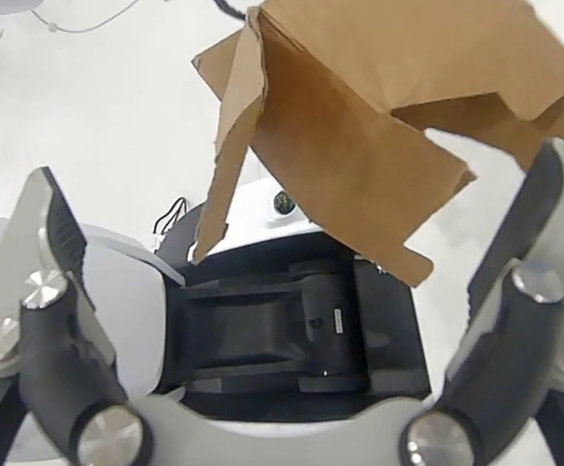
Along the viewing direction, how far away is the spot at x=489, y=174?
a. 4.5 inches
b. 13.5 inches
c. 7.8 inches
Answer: b. 13.5 inches
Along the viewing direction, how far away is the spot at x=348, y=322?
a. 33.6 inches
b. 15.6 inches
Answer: a. 33.6 inches
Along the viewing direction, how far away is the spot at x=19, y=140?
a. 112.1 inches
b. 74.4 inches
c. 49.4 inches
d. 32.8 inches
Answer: a. 112.1 inches
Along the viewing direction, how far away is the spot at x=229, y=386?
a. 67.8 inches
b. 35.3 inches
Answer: b. 35.3 inches
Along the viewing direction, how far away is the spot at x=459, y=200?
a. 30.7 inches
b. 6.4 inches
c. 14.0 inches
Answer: c. 14.0 inches
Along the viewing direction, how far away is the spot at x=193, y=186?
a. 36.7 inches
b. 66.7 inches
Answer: b. 66.7 inches
